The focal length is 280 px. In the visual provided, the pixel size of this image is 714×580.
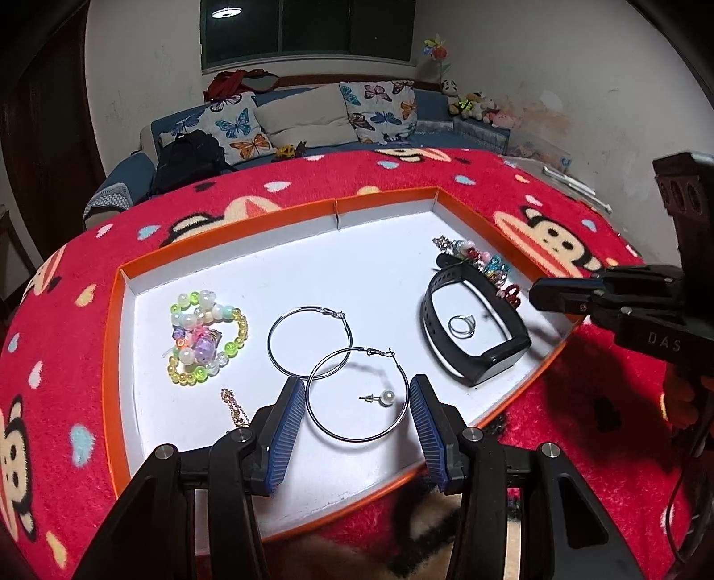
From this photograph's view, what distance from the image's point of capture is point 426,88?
181.6cm

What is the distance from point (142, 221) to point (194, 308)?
220mm

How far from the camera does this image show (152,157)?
1.087 m

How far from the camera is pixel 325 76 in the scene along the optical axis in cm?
154.7

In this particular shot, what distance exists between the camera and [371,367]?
0.492ft

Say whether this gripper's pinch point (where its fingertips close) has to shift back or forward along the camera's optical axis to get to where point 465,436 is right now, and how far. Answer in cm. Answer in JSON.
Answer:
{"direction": "back", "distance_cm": 5.7}

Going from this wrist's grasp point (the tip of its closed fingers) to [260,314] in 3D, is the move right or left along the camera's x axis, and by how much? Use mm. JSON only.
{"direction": "left", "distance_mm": 61}

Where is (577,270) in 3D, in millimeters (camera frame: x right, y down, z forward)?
(253, -46, 239)

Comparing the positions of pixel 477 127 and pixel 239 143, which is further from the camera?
pixel 477 127

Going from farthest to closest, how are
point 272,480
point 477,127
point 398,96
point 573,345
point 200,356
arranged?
point 477,127 → point 398,96 → point 573,345 → point 200,356 → point 272,480

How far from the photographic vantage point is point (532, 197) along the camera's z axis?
13.45 inches

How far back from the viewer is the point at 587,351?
0.169m

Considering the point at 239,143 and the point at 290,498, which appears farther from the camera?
the point at 239,143

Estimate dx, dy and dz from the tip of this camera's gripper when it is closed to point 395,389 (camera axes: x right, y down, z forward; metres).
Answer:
(0.021, 0.008, 0.012)

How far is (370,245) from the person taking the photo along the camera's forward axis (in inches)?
8.67

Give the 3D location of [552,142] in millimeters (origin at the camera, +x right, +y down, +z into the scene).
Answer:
(1405, -1212, 1322)

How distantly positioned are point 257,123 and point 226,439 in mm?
1713

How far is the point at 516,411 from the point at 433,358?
6.4cm

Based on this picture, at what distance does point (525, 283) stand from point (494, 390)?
0.107 meters

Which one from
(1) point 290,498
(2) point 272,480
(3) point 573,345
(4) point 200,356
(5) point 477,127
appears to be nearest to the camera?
(2) point 272,480

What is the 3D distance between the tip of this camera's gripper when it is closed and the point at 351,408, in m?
0.016

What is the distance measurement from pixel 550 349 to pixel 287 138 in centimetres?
162.8

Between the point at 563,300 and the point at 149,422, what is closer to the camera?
the point at 149,422

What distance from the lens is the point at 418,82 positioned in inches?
68.85

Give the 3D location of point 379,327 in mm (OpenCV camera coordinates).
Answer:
(13, 11, 168)

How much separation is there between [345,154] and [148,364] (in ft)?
1.257

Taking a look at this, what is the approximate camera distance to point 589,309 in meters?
0.118
